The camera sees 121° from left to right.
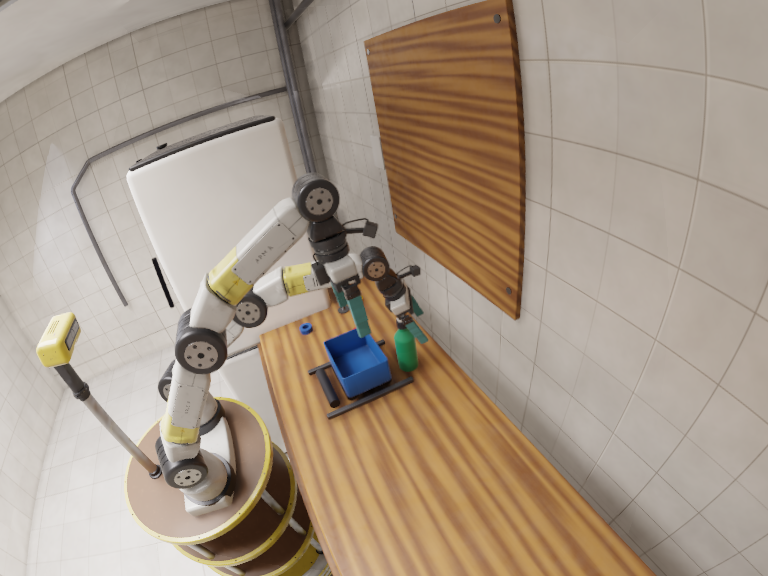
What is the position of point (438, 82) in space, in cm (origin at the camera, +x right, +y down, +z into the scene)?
(18.6, -70.0, 108.8)

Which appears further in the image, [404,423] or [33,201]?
[33,201]

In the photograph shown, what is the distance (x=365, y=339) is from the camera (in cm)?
125.1

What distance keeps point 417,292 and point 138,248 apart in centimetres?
231.1

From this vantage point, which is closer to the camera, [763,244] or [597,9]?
[763,244]

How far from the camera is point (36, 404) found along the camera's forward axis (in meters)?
2.083

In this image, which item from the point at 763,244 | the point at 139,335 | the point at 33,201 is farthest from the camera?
the point at 139,335

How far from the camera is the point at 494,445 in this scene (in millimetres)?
890

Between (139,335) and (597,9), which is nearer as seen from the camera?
(597,9)

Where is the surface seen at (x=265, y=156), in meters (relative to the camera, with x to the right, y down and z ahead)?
(-0.416, -0.462, 1.169)

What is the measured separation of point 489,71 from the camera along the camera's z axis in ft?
2.810

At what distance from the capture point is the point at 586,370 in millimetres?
973

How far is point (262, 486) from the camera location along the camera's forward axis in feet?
2.900

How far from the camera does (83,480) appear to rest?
175.7 cm

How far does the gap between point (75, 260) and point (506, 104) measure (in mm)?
3285

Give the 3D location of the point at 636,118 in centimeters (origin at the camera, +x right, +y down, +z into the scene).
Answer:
(51.5, -34.6, 55.6)

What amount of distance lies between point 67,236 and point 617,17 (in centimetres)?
352.7

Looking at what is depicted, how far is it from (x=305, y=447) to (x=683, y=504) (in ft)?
3.782

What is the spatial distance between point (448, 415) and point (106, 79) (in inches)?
121.63

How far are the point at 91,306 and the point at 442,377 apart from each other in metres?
3.127

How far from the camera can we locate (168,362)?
9.268 feet

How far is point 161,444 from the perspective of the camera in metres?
0.726

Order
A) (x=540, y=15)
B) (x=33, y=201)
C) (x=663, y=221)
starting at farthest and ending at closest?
(x=33, y=201) > (x=540, y=15) > (x=663, y=221)
